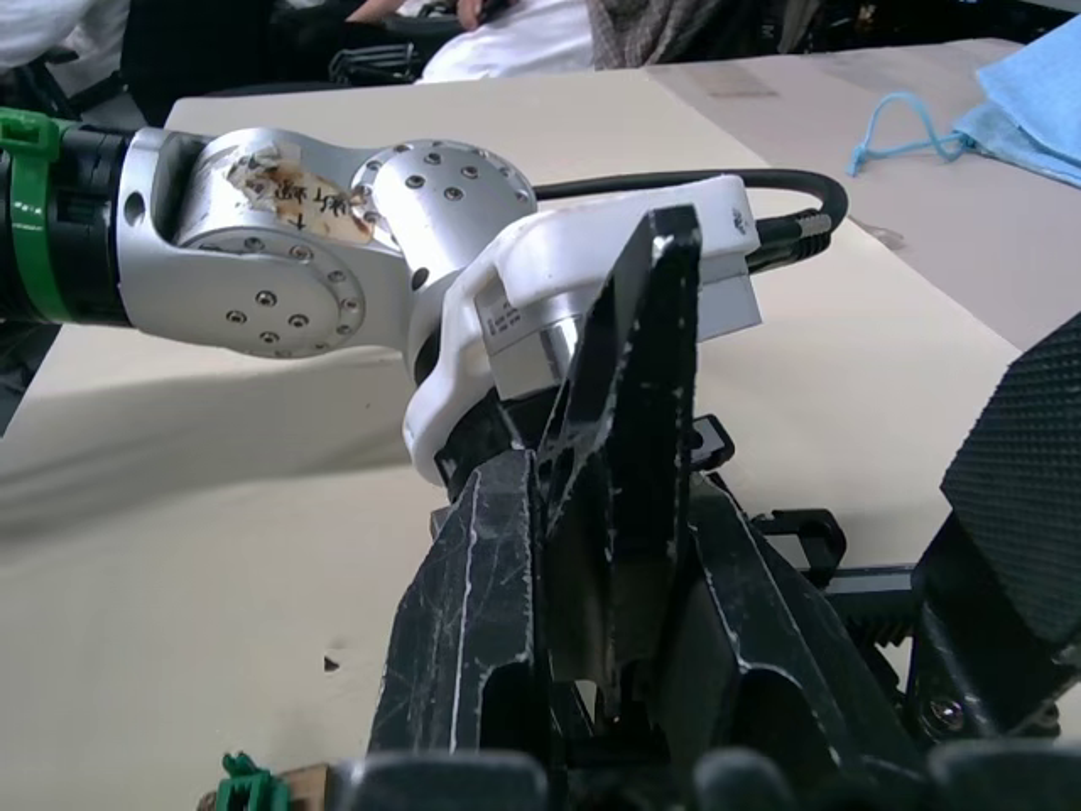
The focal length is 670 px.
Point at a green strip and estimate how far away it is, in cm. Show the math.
Pixel: (27, 134)
Opposite edges: (29, 114), (39, 313)
Size in pixels = √((39 − 29)² + (313 − 114)²) = 199 px
Actual size ≈ 5.2 cm
Distance from the camera = focal length × actual size / size in pixels = 670 × 5.2 / 199 = 17.5 cm
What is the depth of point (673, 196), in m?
0.107
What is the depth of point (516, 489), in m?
0.079
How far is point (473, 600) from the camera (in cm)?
6.2
